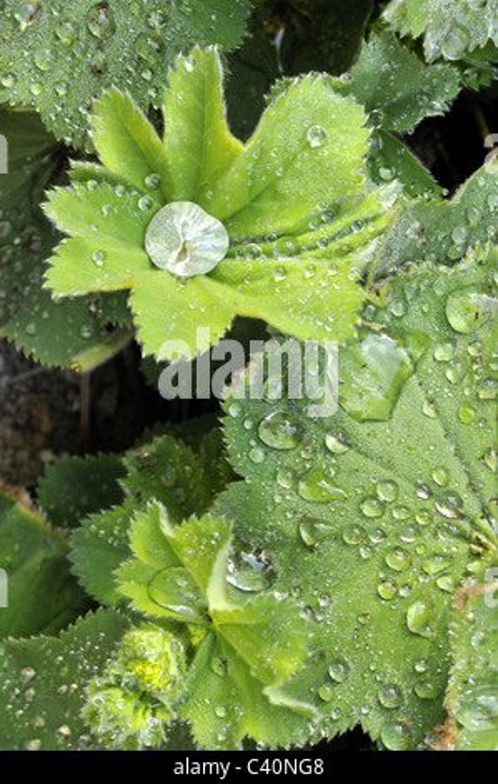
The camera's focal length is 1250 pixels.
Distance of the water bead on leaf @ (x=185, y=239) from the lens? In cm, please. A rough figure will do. about 15 cm
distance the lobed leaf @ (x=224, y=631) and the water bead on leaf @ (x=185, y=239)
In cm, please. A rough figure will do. about 5 cm
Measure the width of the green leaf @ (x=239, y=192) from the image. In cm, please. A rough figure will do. about 4 cm
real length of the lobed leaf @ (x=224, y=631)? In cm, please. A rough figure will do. about 3 cm
